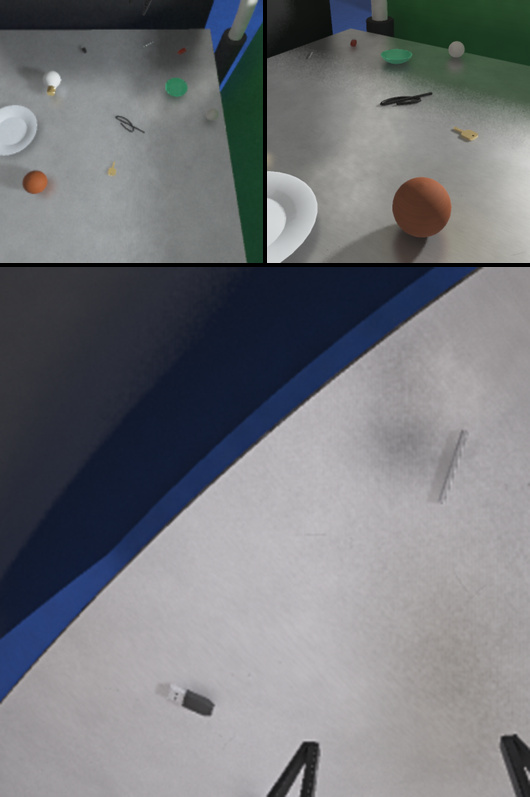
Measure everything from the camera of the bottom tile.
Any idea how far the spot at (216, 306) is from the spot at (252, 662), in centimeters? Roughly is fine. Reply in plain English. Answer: I get 24 centimetres.
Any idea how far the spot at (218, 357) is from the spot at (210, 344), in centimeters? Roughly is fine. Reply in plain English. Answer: I get 5 centimetres.
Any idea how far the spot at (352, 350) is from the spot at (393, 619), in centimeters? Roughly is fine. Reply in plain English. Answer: I get 69 centimetres.
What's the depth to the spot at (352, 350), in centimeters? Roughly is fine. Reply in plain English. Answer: It's 84 centimetres away.
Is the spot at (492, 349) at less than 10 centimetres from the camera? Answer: nope
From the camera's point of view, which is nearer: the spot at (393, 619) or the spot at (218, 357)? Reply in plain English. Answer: The spot at (393, 619) is closer.
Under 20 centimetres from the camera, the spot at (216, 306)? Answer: nope
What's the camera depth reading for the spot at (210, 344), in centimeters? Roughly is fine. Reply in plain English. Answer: Roughly 35 centimetres from the viewpoint.
